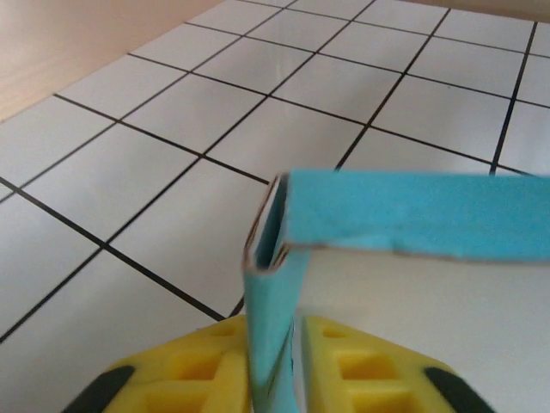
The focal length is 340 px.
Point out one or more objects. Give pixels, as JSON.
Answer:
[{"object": "teal corner wall", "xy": [273, 285]}]

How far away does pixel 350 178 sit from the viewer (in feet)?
0.242

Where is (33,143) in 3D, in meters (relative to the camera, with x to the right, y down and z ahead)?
(-0.209, -0.057, 0.293)

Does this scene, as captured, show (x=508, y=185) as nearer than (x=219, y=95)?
Yes

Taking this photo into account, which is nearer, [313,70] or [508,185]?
[508,185]

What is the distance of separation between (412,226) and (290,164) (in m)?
0.199

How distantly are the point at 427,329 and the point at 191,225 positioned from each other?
153 mm

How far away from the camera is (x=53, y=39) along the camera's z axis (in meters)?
0.327

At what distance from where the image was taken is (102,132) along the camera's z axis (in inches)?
11.85

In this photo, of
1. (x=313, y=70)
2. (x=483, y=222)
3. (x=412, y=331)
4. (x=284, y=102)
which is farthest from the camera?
(x=313, y=70)

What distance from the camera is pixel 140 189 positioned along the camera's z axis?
0.251m

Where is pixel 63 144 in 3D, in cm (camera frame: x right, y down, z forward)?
(-18.1, -5.5, 29.0)

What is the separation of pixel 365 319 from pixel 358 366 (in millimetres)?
118

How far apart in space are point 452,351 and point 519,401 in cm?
3.1

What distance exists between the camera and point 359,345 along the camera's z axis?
7.3 cm

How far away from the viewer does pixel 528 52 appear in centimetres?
36.1

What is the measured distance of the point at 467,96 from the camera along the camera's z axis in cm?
31.1

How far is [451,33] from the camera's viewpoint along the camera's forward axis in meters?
0.399
